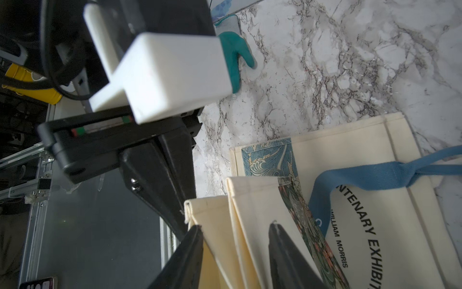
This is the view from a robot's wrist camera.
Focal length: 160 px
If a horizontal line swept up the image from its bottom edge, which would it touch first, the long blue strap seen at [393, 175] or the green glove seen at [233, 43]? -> the long blue strap
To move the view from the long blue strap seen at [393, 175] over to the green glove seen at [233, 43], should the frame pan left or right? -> left
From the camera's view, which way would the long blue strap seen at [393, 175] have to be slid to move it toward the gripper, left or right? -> left
